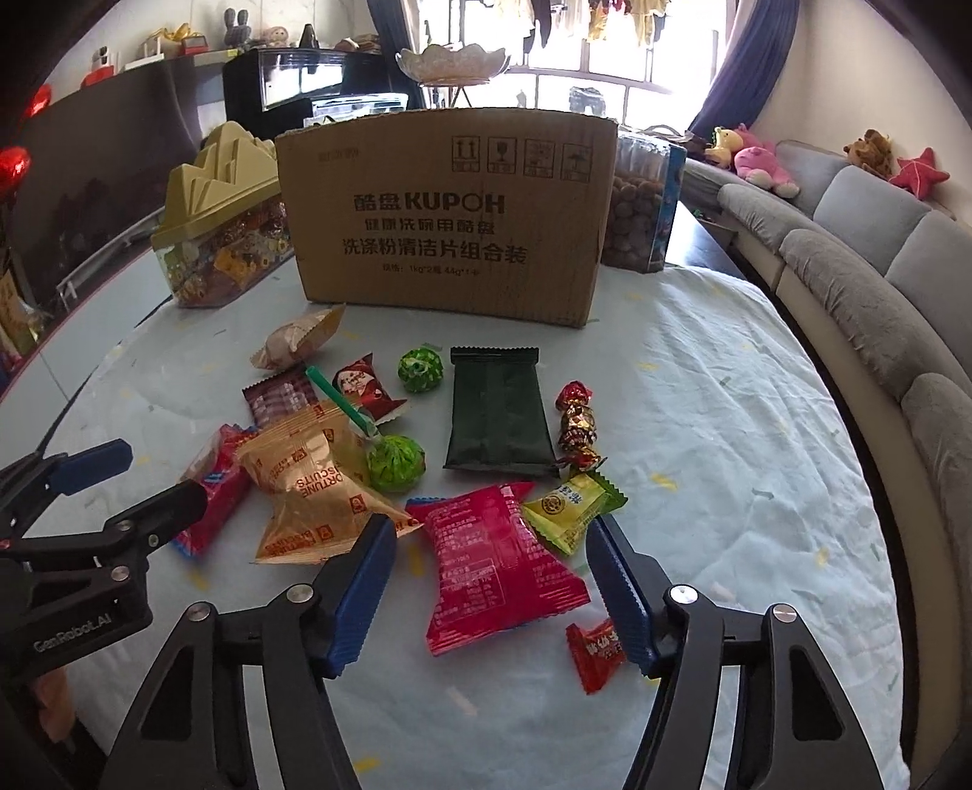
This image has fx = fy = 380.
Input: Looking at the picture, what's the actual width of the dark green packet at pixel <501, 431>?
[1] 47.0 cm
[2] 21.7 cm
[3] 10.0 cm
[4] 4.6 cm
Output: [4]
Input: What's nearer the camera in this picture, the red packet at pixel <501, 580> or the dark green packet at pixel <501, 431>?
[1] the red packet
[2] the dark green packet
Output: [1]
